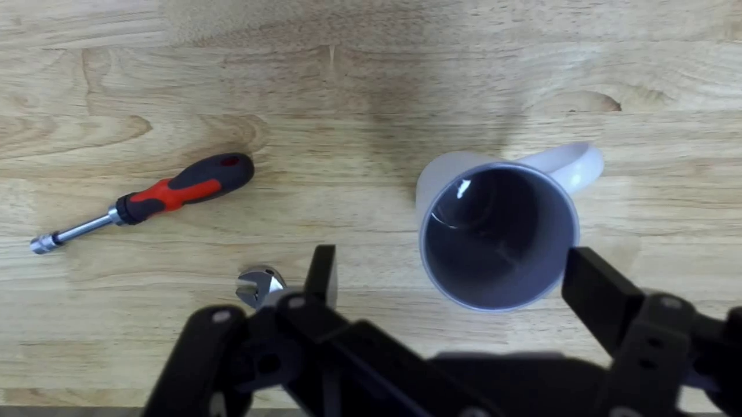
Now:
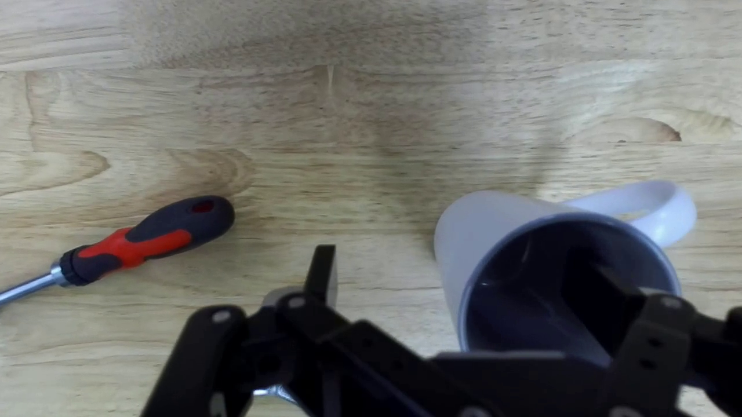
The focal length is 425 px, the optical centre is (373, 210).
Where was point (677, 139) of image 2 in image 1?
[618, 109]
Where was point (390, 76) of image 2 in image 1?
[381, 54]
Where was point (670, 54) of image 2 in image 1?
[614, 38]
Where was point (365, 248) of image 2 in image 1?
[360, 197]
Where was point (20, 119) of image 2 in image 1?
[78, 88]
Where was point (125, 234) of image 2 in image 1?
[167, 183]
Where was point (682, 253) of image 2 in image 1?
[621, 205]
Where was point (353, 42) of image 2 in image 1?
[351, 26]
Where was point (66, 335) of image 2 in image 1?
[119, 266]
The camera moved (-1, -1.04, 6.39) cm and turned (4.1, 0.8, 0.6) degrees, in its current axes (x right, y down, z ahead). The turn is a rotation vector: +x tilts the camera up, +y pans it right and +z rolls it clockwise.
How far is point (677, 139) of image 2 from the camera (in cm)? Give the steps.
Same point in image 1: (618, 109)
Lens distortion: small
Corrected for the turn = (618, 109) rotated by (-4.1, -0.8, -0.6) degrees = (606, 139)
Parallax in x = 606 − 677 = -71 px
Pixels from centre = 606 − 373 = 233 px
Depth = (focal length × move right − pixels from centre × move ahead) ÷ parallax = (425 × (-1) − 233 × 6.39) ÷ (-71) = (-425 − 1488.87) ÷ (-71) = -1913.87 ÷ (-71) = 27.0 cm
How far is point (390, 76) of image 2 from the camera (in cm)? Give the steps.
Same point in image 1: (381, 54)
Lens distortion: small
Corrected for the turn = (381, 54) rotated by (-4.1, -0.8, -0.6) degrees = (374, 88)
Parallax in x = 374 − 390 = -16 px
Pixels from centre = 374 − 373 = 1 px
Depth = (focal length × move right − pixels from centre × move ahead) ÷ parallax = (425 × (-1) − 1 × 6.39) ÷ (-16) = (-425 − 6.39) ÷ (-16) = -431.39 ÷ (-16) = 27.0 cm
